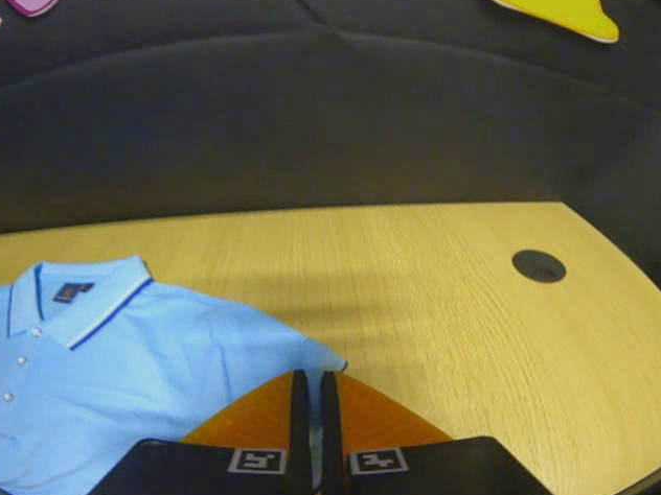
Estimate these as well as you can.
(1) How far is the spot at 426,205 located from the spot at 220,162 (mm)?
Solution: 235
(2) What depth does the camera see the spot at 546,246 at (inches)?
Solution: 11.4
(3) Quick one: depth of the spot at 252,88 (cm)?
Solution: 22.9
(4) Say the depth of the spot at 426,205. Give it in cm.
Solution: 35.9
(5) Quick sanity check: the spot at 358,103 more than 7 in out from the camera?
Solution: Yes
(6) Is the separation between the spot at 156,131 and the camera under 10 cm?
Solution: No
